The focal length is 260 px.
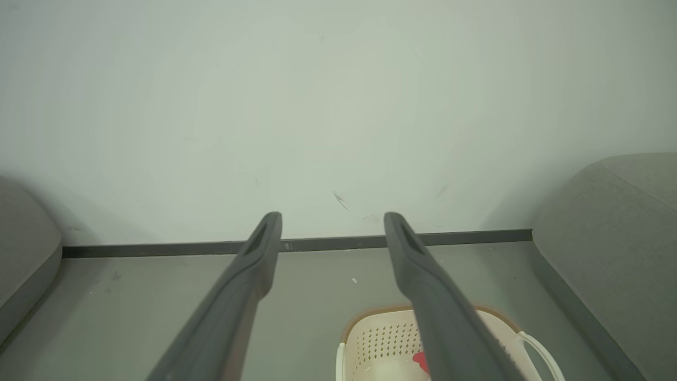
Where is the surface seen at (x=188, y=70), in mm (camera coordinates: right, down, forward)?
(-283, -220, 481)

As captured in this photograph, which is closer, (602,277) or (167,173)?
(602,277)

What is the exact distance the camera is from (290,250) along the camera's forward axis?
2.385 feet

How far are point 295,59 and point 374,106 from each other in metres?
0.18

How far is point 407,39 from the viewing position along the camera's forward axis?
1.509ft

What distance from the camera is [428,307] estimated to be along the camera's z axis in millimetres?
69

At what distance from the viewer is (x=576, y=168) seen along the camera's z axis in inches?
24.07

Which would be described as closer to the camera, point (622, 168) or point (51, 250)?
point (622, 168)

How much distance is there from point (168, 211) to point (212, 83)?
1.223 ft

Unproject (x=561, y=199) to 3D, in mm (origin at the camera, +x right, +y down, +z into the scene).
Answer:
(464, 28, 516)

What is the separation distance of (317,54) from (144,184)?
0.52m

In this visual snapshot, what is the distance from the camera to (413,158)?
59.5cm

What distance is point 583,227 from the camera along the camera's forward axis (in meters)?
0.46

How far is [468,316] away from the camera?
61 mm

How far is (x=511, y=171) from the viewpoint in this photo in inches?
24.29

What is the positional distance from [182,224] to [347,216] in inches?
17.52

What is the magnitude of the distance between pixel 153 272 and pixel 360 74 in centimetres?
71.1

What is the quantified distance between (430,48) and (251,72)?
338mm

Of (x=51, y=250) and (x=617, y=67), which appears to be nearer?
(x=617, y=67)

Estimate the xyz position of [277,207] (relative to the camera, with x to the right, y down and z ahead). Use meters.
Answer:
(-0.153, 0.056, 0.664)

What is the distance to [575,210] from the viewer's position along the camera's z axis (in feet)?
1.57
